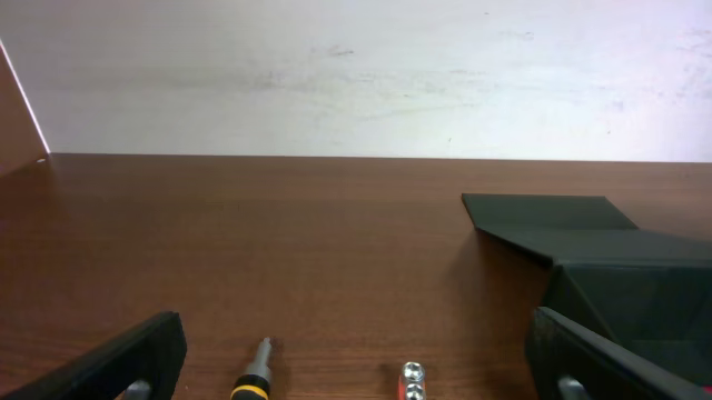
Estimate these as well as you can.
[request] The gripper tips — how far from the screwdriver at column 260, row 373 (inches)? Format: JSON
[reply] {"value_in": 7.4}
